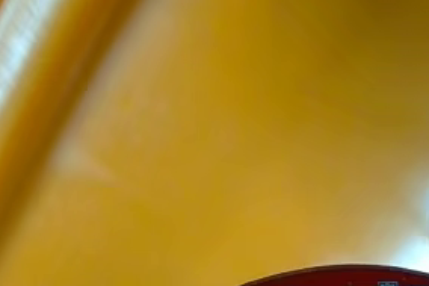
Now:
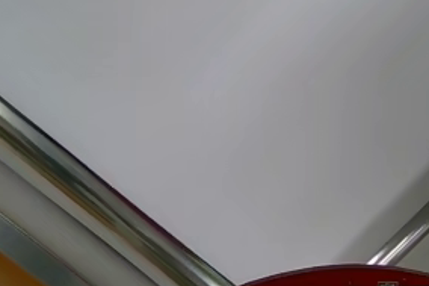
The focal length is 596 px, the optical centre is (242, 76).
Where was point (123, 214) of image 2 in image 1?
out of view
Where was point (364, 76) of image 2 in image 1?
out of view
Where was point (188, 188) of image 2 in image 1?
out of view
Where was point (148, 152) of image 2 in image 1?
out of view
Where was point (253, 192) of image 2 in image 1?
out of view
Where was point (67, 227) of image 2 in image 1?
out of view
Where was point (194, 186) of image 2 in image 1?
out of view
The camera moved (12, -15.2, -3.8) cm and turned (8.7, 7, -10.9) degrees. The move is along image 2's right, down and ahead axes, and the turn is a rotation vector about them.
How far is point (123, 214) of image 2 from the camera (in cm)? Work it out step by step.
Match in image 1: out of view, so can't triangulate
Depth ≈ 21.9 cm
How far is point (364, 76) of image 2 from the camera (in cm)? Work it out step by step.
Match in image 1: out of view, so can't triangulate
Depth ≈ 21.5 cm
